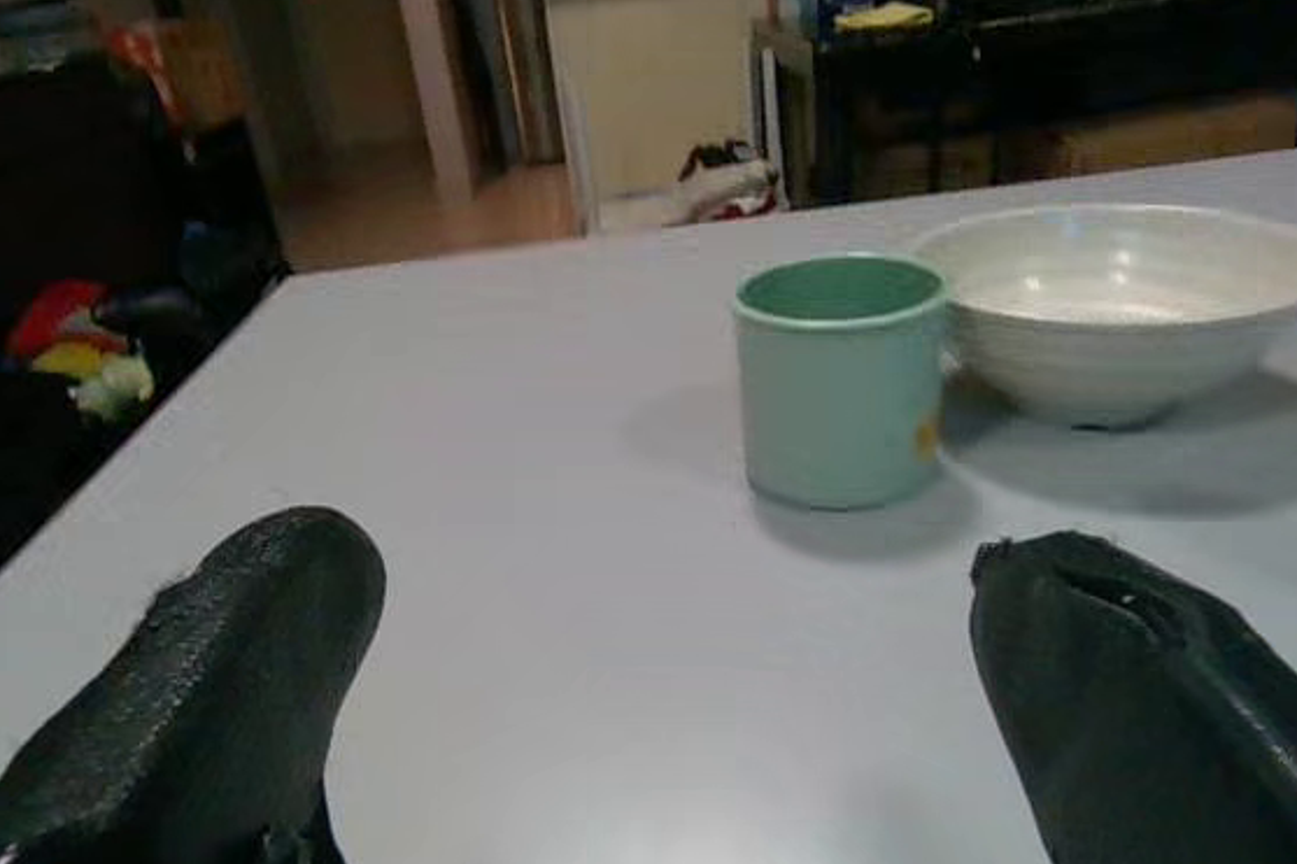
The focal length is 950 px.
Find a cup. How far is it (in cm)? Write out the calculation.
Location: (844, 380)
Endpoints: (739, 381), (944, 381)
Size in pixels = 944 - 739 = 205 px
Actual size ≈ 7.6 cm
Depth = focal length × actual size / size in pixels = 950 × 7.6 / 205 = 35.2 cm
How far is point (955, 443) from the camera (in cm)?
41.1
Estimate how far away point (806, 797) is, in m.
0.258
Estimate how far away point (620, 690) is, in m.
0.305
